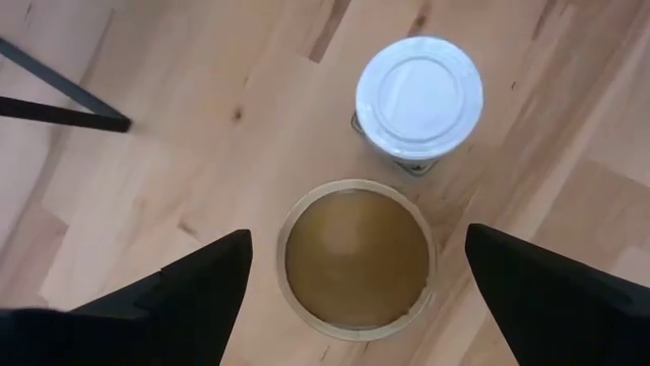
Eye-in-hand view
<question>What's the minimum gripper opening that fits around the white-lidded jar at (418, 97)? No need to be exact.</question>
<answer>about 5 cm</answer>
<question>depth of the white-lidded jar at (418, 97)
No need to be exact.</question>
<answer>about 12 cm</answer>
